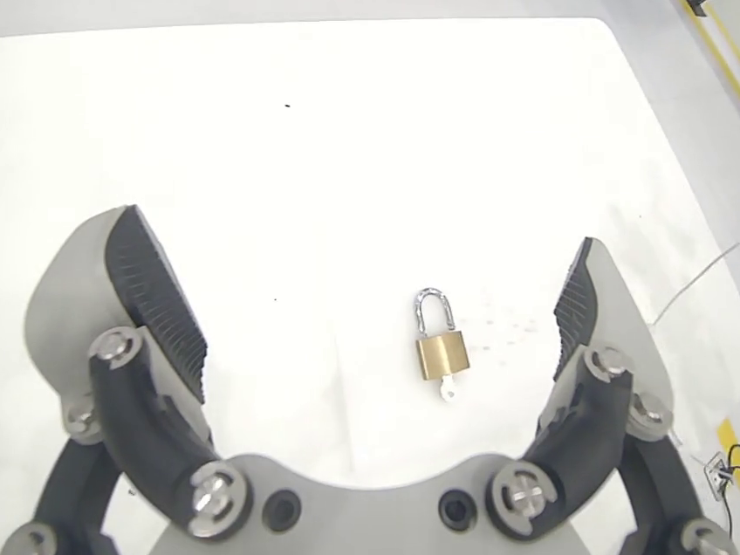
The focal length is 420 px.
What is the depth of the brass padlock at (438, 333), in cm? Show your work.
Actual size: about 9.7 cm
Endpoints: (430, 288), (451, 399)
Size in the image = sqrt((451 - 430)^2 + (399 - 288)^2) = 113 px
Depth = focal length * actual size / size in the image = 420 * 9.7 / 113 = 36.1 cm
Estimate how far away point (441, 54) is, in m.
0.475
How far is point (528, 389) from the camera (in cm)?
39.4
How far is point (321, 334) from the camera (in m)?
0.328
